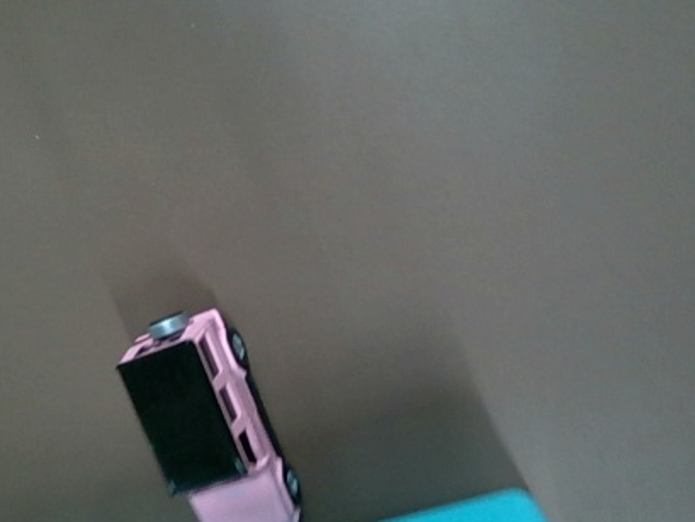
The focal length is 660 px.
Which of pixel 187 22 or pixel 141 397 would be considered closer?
pixel 141 397

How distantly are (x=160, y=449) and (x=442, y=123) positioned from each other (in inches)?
7.86

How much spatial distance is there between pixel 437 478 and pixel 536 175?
15.7 cm

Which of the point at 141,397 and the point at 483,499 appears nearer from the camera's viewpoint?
the point at 141,397

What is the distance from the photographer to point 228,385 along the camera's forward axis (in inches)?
11.76

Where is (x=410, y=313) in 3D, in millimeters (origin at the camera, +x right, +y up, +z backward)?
(31, -26, -328)

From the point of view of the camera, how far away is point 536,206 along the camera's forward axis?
12.58 inches

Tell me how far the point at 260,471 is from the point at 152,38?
21.5cm

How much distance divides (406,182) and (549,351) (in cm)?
10.7

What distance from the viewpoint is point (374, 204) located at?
324 millimetres

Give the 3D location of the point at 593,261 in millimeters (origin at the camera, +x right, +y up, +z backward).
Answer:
(115, -1, -321)

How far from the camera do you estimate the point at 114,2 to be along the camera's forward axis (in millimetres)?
322

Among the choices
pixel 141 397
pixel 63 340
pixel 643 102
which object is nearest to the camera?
pixel 141 397

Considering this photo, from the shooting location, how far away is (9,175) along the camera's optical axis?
0.334 metres

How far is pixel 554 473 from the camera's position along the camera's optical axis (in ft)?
1.088

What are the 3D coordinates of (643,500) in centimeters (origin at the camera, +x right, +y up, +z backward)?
(14.7, -11.9, -33.0)

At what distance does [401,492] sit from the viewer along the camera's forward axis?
337 mm

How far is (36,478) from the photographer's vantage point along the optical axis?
1.146 feet

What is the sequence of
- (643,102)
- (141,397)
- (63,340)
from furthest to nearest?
(63,340) > (643,102) > (141,397)

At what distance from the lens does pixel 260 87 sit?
1.056 feet

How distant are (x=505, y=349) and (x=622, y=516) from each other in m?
0.104

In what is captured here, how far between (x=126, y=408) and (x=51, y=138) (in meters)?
0.147
